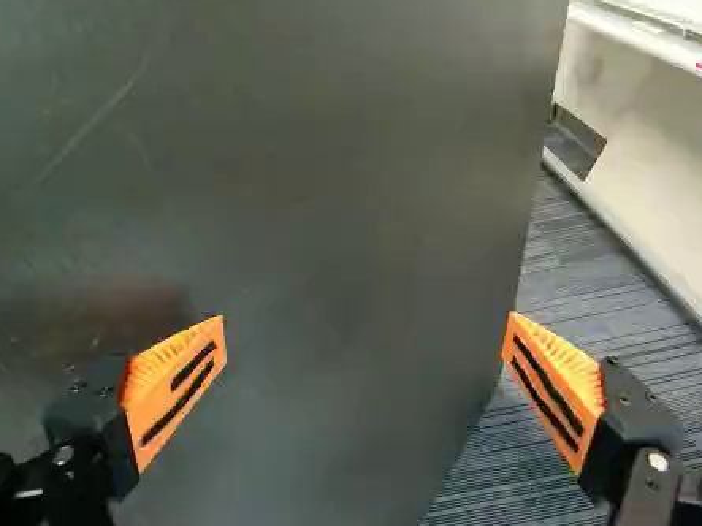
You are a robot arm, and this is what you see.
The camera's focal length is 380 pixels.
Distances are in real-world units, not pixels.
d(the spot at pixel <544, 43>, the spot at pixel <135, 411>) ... 483 mm
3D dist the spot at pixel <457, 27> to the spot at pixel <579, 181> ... 1405 mm
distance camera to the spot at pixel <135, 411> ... 126 mm
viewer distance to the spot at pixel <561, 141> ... 1776 mm
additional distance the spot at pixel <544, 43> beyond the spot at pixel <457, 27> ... 129 mm
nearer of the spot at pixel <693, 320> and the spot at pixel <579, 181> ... the spot at pixel <693, 320>
